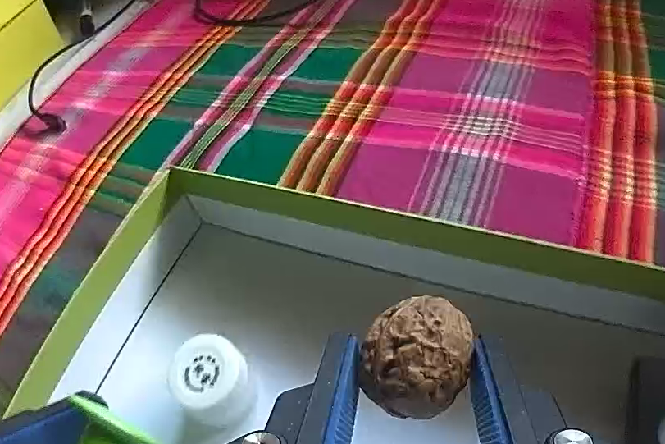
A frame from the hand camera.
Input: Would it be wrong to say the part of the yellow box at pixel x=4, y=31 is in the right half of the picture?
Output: Yes
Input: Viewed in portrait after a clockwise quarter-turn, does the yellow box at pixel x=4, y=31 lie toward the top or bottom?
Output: Top
